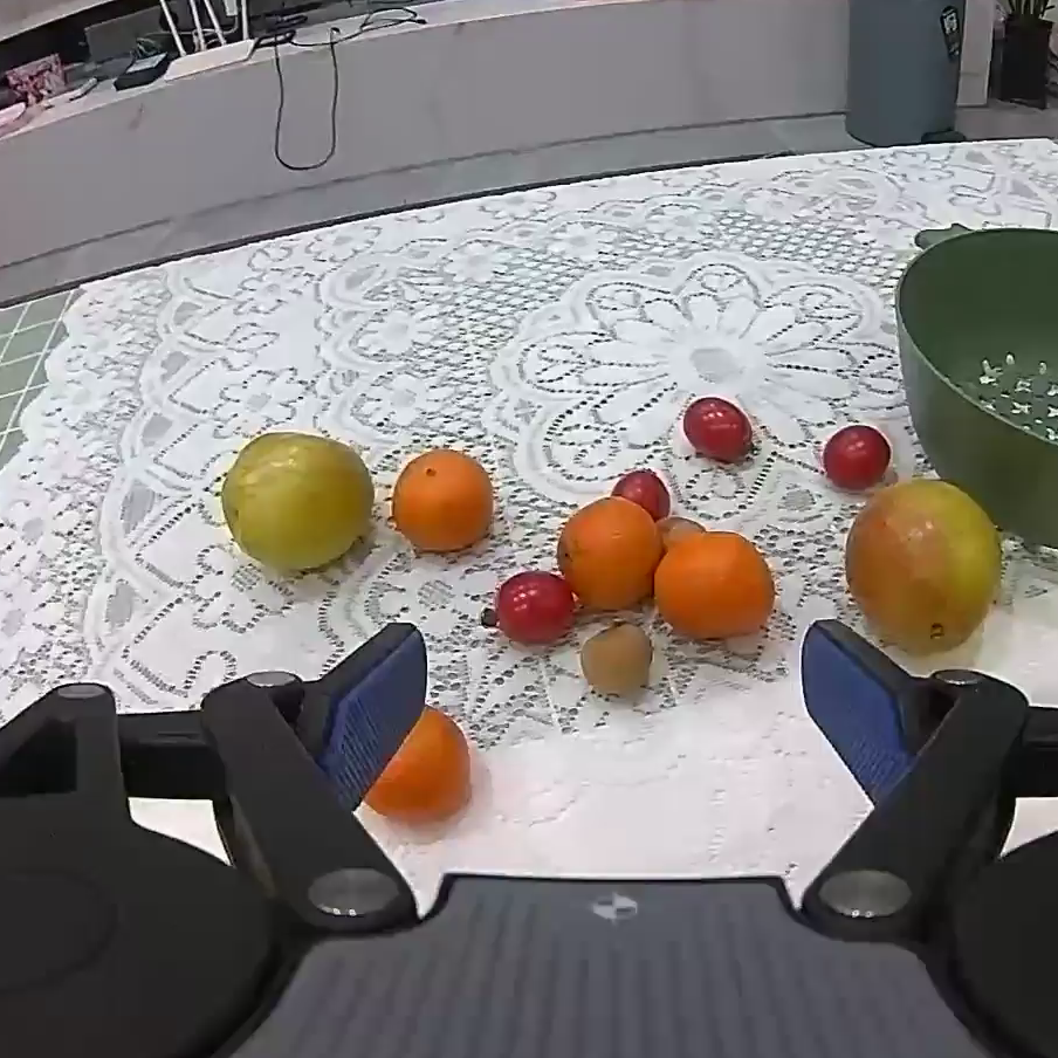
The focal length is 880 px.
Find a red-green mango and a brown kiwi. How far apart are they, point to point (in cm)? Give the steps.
Red-green mango: at (921, 565), depth ≈ 30.9 cm
Brown kiwi: at (617, 659), depth ≈ 32.2 cm
Difference across the image ≈ 11.9 cm
Depth difference = 32.2 - 30.9 = 1.3 cm
Straight-line distance = √(difference across the image² + depth difference²) = √(11.9² + 1.3²) = 12.0 cm
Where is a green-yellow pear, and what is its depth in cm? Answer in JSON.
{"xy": [299, 501], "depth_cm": 35.8}
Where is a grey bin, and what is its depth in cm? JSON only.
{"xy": [907, 47], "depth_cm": 159.1}
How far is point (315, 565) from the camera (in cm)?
37.9
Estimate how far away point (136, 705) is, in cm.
33.1
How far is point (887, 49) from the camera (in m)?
1.62
